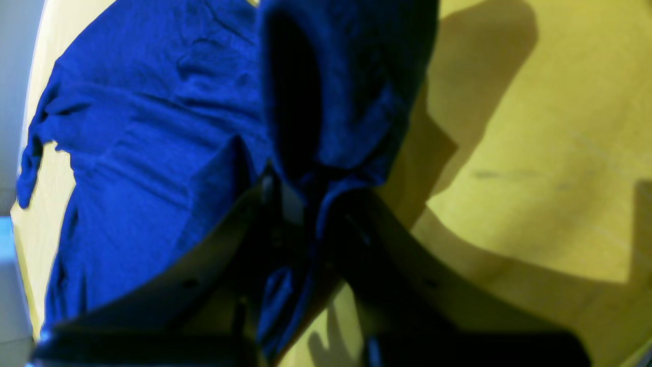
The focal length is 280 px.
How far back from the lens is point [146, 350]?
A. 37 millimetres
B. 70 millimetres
A
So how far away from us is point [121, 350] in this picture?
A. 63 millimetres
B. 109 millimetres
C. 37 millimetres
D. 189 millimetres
C
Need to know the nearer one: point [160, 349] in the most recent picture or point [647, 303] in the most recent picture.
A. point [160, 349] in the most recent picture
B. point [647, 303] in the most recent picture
A
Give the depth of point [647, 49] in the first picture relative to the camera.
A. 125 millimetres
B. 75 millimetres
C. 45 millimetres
B
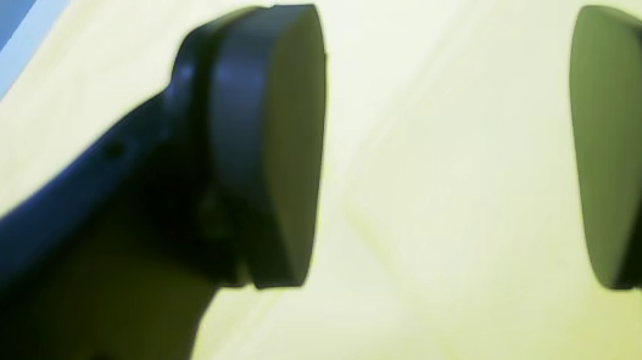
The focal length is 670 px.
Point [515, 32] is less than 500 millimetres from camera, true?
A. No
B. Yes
B
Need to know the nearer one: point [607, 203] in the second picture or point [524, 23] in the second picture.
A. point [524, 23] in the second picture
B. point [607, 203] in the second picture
B
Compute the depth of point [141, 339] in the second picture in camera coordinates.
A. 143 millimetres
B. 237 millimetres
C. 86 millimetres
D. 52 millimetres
C
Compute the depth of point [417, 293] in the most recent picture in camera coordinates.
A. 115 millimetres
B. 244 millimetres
B
